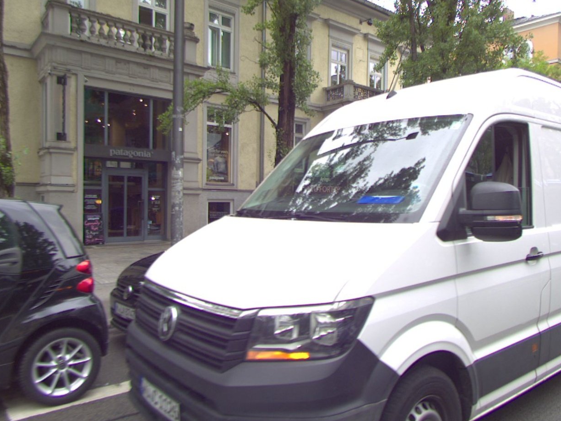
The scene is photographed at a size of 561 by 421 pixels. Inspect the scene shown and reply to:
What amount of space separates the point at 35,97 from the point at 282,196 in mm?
12932

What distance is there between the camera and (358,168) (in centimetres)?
448

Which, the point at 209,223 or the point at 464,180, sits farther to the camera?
the point at 209,223

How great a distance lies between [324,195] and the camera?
3.13 m

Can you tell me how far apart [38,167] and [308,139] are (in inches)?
502

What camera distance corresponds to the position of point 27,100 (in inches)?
547

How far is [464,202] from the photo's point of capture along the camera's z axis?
2.45m

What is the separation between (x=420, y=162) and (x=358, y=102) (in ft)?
5.26

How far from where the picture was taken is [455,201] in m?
2.41

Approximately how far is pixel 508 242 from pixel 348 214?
108cm

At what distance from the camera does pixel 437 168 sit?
248cm

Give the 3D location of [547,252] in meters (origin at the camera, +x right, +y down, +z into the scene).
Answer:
(1.85, 0.28, 3.08)

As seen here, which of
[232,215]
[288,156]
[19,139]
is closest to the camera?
[232,215]

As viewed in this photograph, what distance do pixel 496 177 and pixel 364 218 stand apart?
1.06 m

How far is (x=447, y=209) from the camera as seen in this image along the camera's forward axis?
7.94 feet

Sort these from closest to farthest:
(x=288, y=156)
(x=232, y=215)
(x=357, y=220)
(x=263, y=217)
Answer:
1. (x=357, y=220)
2. (x=263, y=217)
3. (x=232, y=215)
4. (x=288, y=156)

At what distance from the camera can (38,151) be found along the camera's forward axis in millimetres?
14033

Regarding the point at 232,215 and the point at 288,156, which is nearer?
the point at 232,215

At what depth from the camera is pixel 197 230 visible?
326 centimetres

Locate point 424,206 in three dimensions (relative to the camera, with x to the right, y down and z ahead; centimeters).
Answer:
(76, -2, 236)

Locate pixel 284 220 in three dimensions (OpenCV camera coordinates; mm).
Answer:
(30, 55, 2730)

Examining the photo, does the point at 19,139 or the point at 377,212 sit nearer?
the point at 377,212

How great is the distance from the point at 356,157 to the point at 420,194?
6.14 feet
